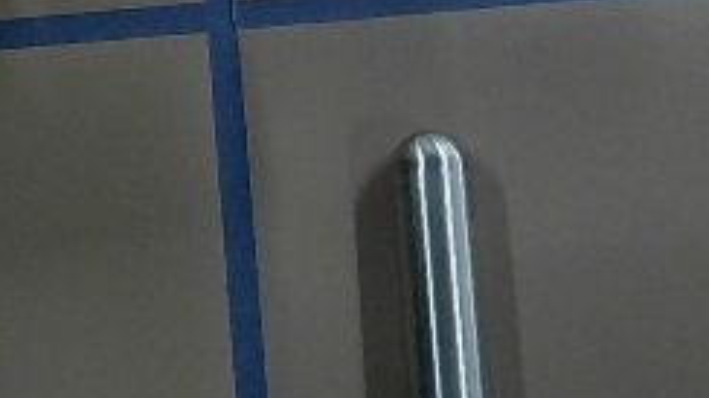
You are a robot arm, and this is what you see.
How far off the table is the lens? about 430 mm
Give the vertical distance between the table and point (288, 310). about 0 mm
